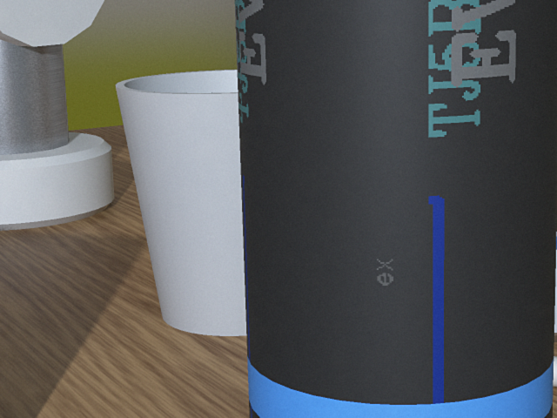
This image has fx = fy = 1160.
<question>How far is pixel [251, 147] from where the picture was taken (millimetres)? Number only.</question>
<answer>185</answer>
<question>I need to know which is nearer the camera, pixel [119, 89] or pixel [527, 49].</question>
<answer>pixel [527, 49]</answer>
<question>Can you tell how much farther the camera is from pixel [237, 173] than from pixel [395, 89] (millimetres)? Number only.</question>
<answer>218</answer>
